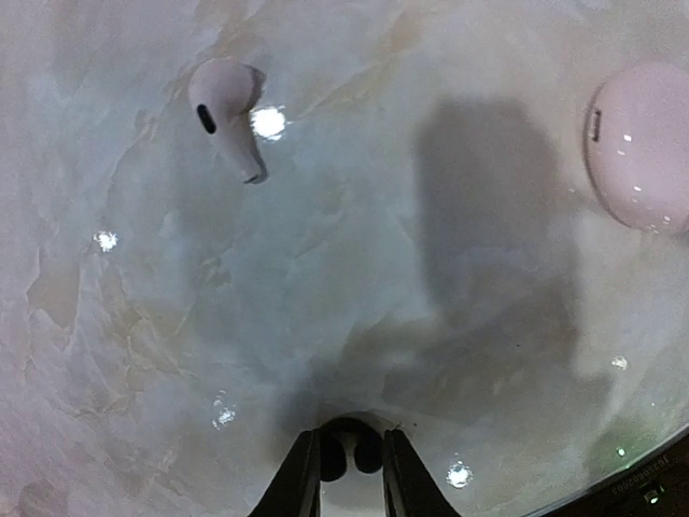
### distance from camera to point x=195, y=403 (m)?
It's 0.120 m away.

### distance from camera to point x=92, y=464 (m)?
It's 0.142 m away.

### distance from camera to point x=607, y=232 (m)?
It's 0.092 m away.

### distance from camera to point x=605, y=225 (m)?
It's 0.092 m away.

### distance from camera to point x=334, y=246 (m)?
It's 0.099 m away.

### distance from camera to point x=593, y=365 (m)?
It's 0.105 m away.

